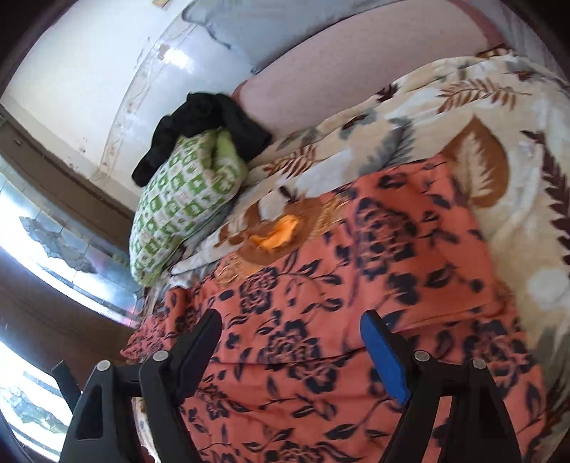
Could you estimate how far the point at <220, 169> is from the camera?
Options: 68.2 inches | 17.4 inches | 34.4 inches | 8.8 inches
=> 17.4 inches
Does the camera see the point at <423, 89> from a shorter distance than the point at <429, 152>?
Options: No | Yes
=> No
How far does the camera sit from the point at <331, 414>?
Options: 2.7 inches | 5.8 inches
=> 5.8 inches
